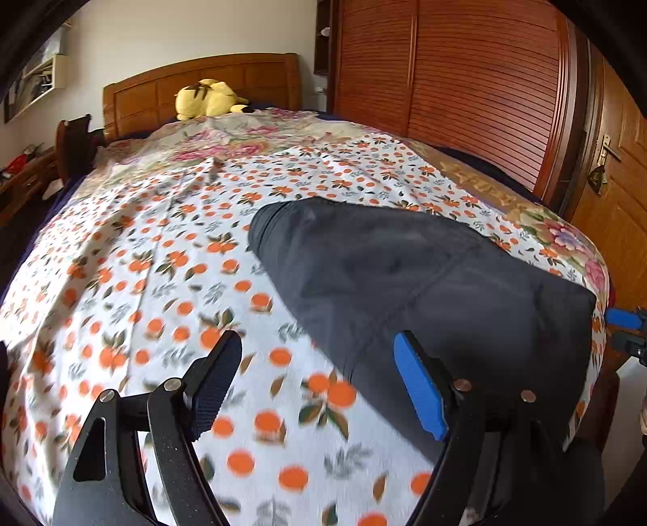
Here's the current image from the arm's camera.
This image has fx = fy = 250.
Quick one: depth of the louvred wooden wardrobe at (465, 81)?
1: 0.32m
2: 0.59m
2
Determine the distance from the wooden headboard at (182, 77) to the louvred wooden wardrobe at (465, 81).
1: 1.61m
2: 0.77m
1
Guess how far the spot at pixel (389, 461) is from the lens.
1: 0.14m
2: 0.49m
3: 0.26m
1
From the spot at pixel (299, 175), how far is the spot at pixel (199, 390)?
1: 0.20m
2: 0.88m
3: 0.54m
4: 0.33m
3
